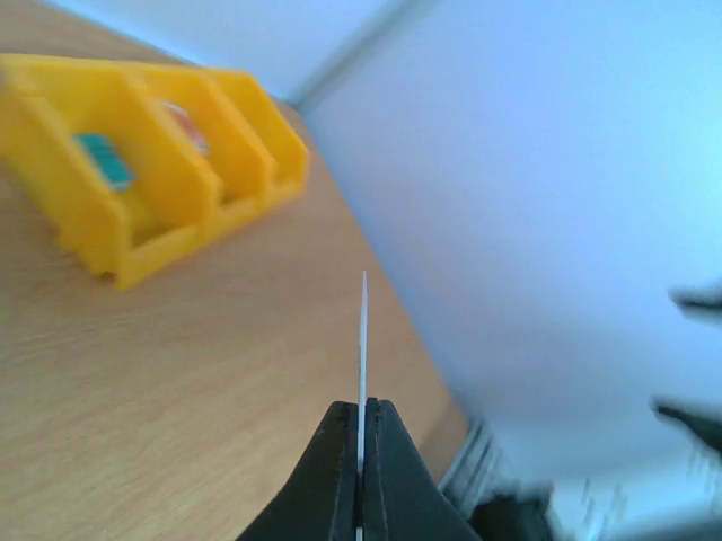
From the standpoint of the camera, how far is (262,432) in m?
0.42

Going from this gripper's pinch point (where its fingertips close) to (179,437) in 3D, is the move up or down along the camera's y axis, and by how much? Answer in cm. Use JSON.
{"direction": "down", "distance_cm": 10.3}

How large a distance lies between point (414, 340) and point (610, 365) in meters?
0.32

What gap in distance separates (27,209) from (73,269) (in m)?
0.06

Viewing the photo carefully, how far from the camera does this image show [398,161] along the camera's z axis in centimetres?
83.2

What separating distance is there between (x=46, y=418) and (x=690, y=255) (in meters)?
0.78

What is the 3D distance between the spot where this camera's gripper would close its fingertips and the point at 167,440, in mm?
306

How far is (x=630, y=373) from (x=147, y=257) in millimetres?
704

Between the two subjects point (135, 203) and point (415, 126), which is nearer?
point (135, 203)

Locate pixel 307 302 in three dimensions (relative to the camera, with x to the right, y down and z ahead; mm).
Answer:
(-66, 47, 586)

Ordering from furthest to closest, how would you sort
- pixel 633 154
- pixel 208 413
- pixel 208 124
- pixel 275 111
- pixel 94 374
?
pixel 633 154 → pixel 275 111 → pixel 208 124 → pixel 208 413 → pixel 94 374

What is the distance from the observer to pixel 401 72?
2.693 ft

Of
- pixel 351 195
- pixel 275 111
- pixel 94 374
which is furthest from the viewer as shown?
pixel 351 195

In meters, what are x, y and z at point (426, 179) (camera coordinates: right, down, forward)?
(0.128, -0.161, 0.811)

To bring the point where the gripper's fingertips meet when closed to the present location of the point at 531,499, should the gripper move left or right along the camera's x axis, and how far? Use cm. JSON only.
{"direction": "right", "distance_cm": 18.1}

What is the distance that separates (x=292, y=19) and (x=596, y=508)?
0.79m

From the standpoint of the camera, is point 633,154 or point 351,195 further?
point 351,195

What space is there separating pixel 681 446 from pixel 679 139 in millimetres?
457

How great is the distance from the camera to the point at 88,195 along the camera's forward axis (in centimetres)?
31.9

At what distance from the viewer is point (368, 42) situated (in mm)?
834

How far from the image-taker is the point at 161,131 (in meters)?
0.41

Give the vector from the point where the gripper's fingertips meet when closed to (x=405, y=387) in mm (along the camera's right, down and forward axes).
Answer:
(73, 151, 585)

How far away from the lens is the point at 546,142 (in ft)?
2.35

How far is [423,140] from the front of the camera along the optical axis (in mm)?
809

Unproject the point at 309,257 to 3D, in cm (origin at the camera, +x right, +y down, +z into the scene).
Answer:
(-7.0, -1.4, 64.8)

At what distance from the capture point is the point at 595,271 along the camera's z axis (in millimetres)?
696

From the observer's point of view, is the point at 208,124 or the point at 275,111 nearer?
the point at 208,124
